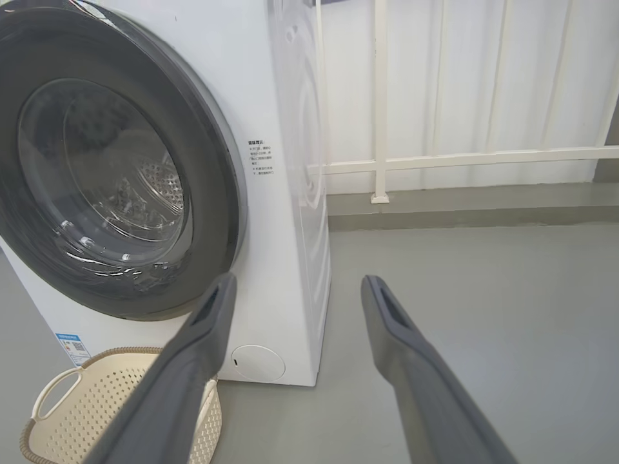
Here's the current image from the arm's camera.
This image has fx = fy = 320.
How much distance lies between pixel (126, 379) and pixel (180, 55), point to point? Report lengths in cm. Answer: 59.1
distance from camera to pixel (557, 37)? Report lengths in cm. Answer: 102.1
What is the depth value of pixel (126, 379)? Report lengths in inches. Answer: 23.6
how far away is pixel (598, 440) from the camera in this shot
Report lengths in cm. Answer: 48.9
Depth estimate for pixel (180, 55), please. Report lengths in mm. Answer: 372
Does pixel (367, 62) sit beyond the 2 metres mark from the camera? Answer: Nope.
